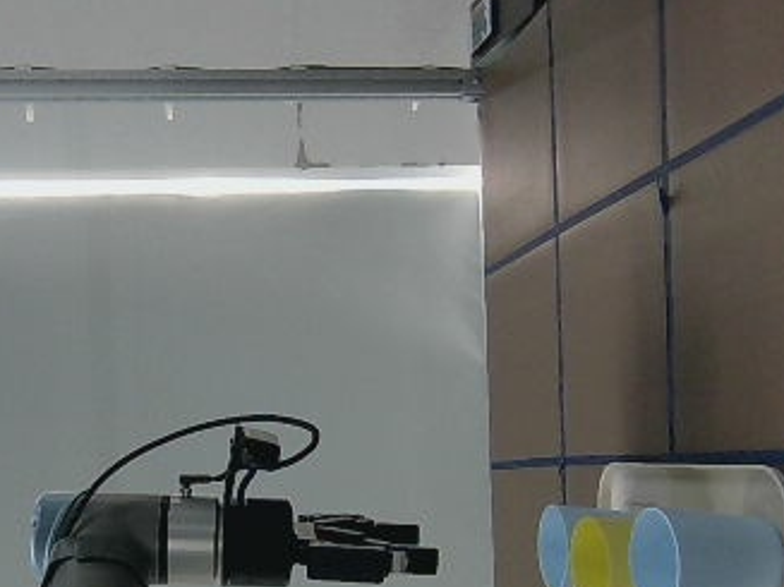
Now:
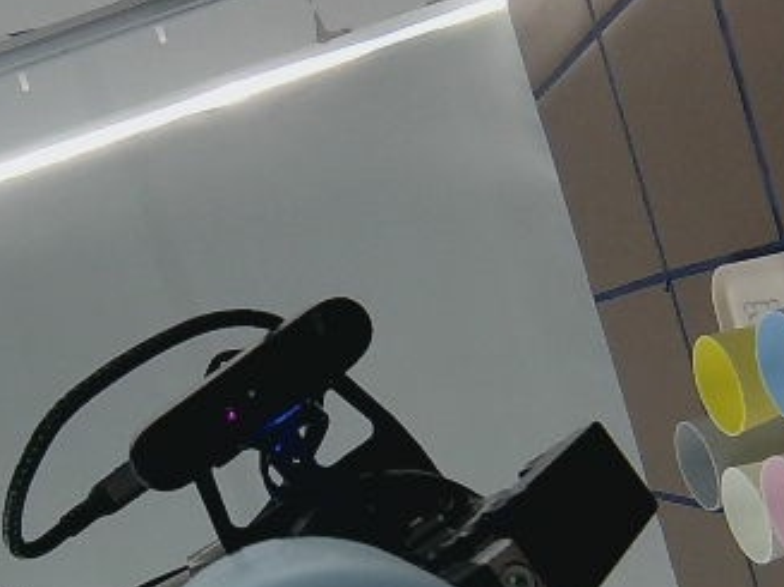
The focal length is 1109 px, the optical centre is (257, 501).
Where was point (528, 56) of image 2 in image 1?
[490, 235]
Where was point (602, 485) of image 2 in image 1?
moved
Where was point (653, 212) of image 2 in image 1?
[565, 401]
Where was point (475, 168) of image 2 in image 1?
[408, 323]
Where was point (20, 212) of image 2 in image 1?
out of view
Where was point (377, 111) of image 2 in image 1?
[334, 244]
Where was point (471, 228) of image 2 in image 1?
[389, 375]
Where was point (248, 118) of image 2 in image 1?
[214, 214]
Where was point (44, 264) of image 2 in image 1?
out of view
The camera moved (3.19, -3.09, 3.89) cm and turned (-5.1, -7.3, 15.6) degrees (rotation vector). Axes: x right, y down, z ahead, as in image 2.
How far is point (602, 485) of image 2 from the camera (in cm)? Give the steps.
In image 1: it moved, so can't triangulate
Estimated depth ≈ 25.3 cm
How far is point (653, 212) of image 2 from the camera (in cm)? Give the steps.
In image 1: (565, 401)
Lens distortion: small
Without the rotation = (565, 401) rotated by (5.1, 7.3, -15.6) degrees = (673, 191)
Parallax in y = 191 − 212 = -21 px
Pixels from centre = 191 − 501 = -310 px
Depth = (focal length × move down − pixels from centre × move ahead) / parallax = (1109 × (-3.09) − (-310) × 3.89) / (-21) = (-3426.81 − (-1205.9)) / (-21) = -2220.91 / (-21) = 105.8 cm
